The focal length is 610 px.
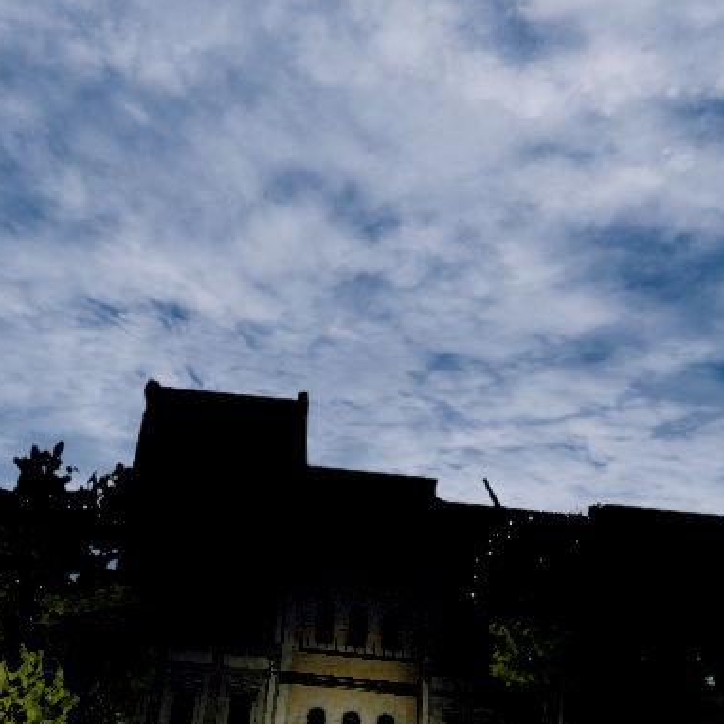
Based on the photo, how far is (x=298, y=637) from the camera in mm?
17395

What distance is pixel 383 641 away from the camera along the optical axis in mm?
17735

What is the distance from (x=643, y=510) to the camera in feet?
63.2

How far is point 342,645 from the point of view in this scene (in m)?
17.4

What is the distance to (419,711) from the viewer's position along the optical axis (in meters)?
16.6

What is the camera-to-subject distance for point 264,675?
16725 millimetres

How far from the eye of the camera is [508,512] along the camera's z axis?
1869cm

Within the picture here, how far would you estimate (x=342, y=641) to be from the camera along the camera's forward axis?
1746 cm

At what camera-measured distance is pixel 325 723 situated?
16.7 m
